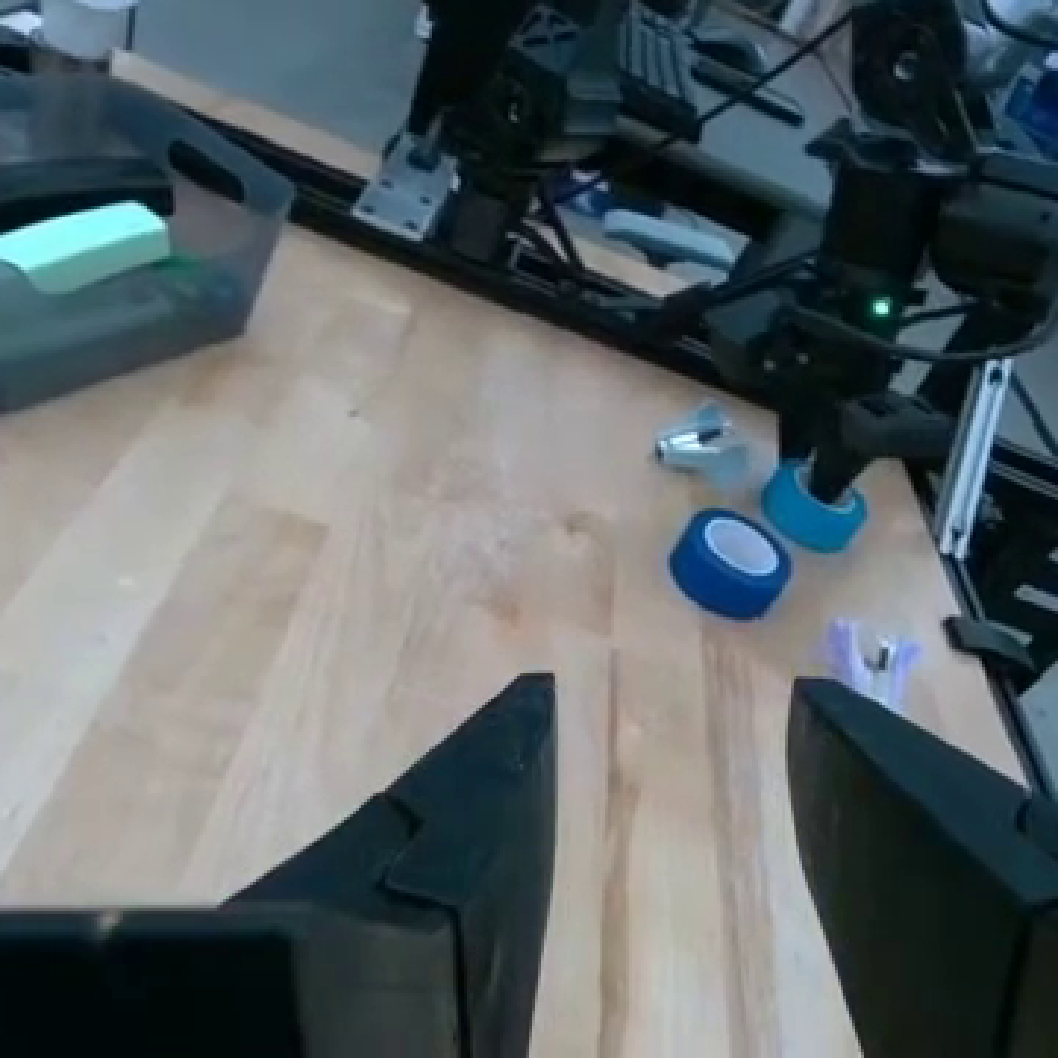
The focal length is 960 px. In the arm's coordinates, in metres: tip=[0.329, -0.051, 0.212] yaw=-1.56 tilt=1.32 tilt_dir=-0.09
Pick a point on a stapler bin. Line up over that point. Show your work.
Stapler bin: at (1, 295)
Spot straight below the gripper: below the image
Offset right in the image ~ -0.198 m
Offset up in the image ~ 0.277 m
Image right, in the arm's axes = (cos(yaw), sin(yaw)) = (cos(-1.56), sin(-1.56)) = (0.011, -1.000)
Image up, in the arm's axes = (-sin(yaw), cos(yaw)) = (1.000, 0.011)
Move = offset right * image right + offset up * image up = -0.198 * (0.011, -1.000) + 0.277 * (1.000, 0.011) = (0.275, 0.201) m
New position = tip + move = (0.329, -0.051) + (0.275, 0.201) = (0.604, 0.150) m
Distance to move = sqrt(0.275**2 + 0.201**2) = 0.341 m
Lined up already (within 0.02 m)? 0.341 >= 0.02, so no
